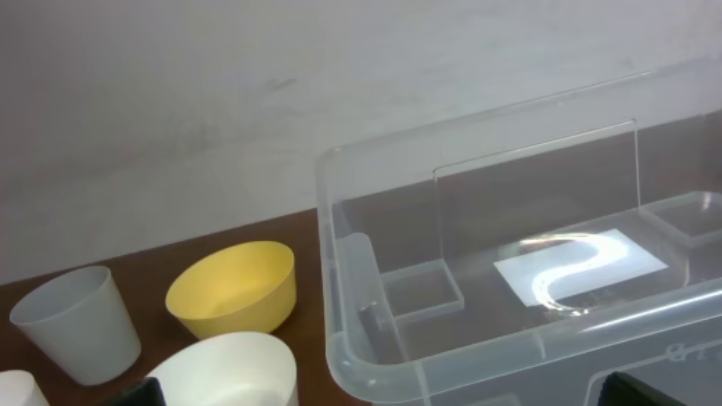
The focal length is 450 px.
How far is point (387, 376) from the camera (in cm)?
16.0
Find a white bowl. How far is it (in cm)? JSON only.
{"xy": [227, 380], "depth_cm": 33.9}
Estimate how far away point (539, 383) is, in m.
0.176
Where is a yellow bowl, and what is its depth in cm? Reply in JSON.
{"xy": [234, 293], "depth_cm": 44.6}
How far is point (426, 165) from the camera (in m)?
0.393
